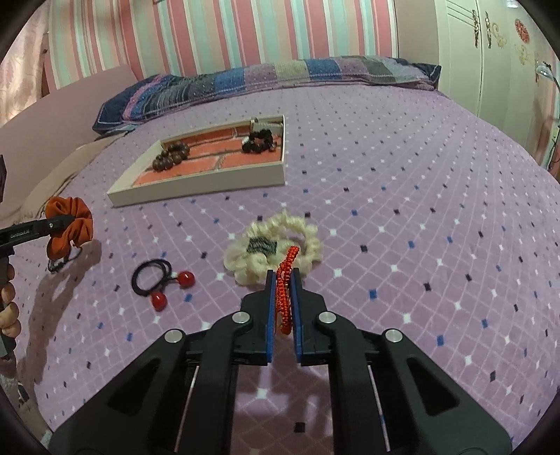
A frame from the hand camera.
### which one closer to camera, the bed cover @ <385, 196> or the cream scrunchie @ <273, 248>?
Closer: the cream scrunchie

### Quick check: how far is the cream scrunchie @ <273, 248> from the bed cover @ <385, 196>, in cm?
roughly 16.1cm

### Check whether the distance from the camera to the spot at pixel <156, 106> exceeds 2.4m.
no

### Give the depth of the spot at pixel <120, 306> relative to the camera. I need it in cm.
Around 17.2cm.

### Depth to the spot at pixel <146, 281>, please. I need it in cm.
19.5cm, roughly.

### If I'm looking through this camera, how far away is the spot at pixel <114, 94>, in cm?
The spot at pixel <114, 94> sits about 109.8cm away.

